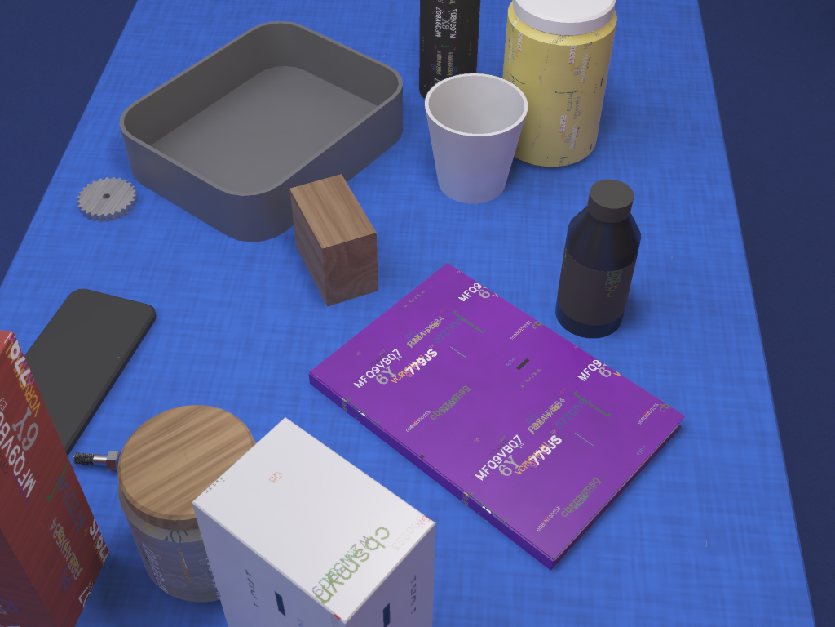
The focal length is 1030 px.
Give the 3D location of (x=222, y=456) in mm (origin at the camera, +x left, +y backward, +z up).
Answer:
(111, -587, -81)

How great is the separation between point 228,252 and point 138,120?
6.24 inches

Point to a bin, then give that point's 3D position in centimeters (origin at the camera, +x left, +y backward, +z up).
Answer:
[262, 126], at (14.1, -93.9, 16.9)

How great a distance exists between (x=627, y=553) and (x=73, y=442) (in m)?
0.376

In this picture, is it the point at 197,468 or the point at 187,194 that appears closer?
the point at 197,468

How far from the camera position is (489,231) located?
853 millimetres

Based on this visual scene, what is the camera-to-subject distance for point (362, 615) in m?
0.467

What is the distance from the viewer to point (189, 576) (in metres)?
0.603

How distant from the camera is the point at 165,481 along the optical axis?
0.576 meters

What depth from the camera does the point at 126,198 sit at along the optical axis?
86.7cm

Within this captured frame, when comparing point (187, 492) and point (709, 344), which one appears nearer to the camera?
point (187, 492)

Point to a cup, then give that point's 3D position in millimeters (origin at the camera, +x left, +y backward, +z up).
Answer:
(474, 155), at (-46, -826, 126)

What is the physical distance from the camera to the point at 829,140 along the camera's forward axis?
6.809 feet

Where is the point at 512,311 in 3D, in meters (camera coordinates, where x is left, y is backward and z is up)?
(-0.071, -0.777, 0.002)

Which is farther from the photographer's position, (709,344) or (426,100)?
(426,100)

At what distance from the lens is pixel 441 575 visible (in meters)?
0.646

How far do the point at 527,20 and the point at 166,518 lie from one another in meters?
0.478

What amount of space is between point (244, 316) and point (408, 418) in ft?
0.540

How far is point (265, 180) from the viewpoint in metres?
0.890
